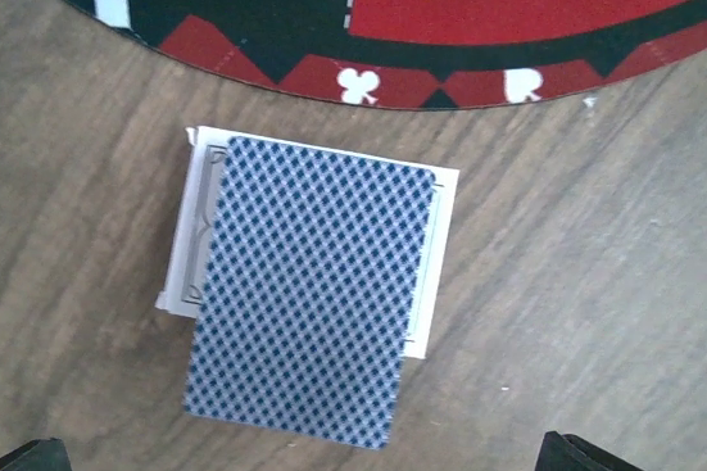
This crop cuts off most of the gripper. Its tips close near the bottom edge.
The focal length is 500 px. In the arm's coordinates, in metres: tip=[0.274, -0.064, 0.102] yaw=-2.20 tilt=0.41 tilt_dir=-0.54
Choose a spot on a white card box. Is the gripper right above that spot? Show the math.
White card box: at (181, 298)
Going straight down, the gripper lands at: (311, 395)
Offset right in the picture: about -0.044 m
Offset up in the picture: about 0.028 m
Picture right, in the arm's axes = (cos(yaw), sin(yaw)) = (cos(-2.20), sin(-2.20)) = (-0.589, -0.808)
Picture up, in the arm's axes = (-sin(yaw), cos(yaw)) = (0.808, -0.589)
Move = offset right * picture right + offset up * picture up = -0.044 * (-0.589, -0.808) + 0.028 * (0.808, -0.589) = (0.049, 0.019) m
Target = tip + move = (0.274, -0.064) + (0.049, 0.019) = (0.323, -0.045) m
Distance to move = sqrt(0.049^2 + 0.019^2) = 0.053 m
Lined up (within 0.02 m)? 0.053 >= 0.02, so no
